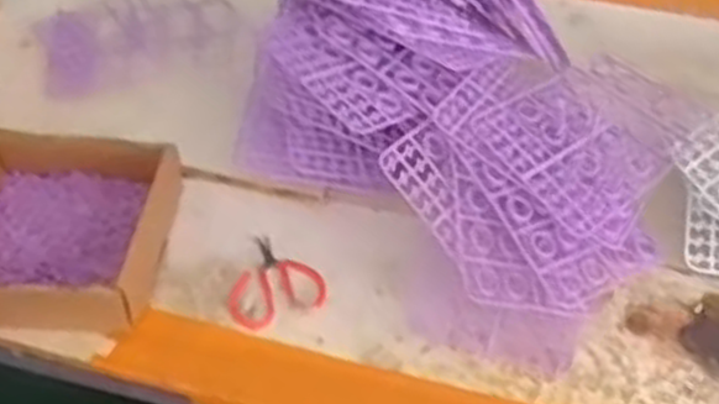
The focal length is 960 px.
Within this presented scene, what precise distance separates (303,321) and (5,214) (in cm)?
34.5

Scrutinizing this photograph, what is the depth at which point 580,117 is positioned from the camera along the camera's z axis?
38.01 inches

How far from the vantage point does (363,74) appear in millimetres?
958

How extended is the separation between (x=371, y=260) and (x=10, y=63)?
0.510m

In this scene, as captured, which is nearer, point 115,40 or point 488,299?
point 488,299

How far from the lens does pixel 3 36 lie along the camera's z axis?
1211 millimetres

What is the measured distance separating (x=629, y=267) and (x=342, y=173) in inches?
12.37

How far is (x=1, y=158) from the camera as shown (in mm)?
1061

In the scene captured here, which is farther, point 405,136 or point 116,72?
point 116,72

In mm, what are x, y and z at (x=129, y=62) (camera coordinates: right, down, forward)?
(-273, -167, 1172)

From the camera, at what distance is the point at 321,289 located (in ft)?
3.195

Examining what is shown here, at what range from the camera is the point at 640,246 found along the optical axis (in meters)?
0.943

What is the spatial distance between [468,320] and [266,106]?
325 millimetres

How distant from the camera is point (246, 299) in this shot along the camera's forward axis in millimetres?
975

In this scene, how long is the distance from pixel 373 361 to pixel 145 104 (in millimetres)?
432

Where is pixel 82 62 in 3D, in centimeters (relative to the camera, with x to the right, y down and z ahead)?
(-32.4, -16.5, 116.3)

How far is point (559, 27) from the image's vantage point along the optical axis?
123.1cm

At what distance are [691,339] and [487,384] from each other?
20.4 centimetres

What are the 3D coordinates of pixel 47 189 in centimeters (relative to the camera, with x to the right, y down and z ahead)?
(-33.0, -1.4, 106.0)

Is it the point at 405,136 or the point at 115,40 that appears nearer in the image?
the point at 405,136

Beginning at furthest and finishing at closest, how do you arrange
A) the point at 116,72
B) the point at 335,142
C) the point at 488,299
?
1. the point at 116,72
2. the point at 335,142
3. the point at 488,299

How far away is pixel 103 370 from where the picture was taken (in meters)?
0.952

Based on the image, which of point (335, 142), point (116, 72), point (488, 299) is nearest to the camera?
point (488, 299)
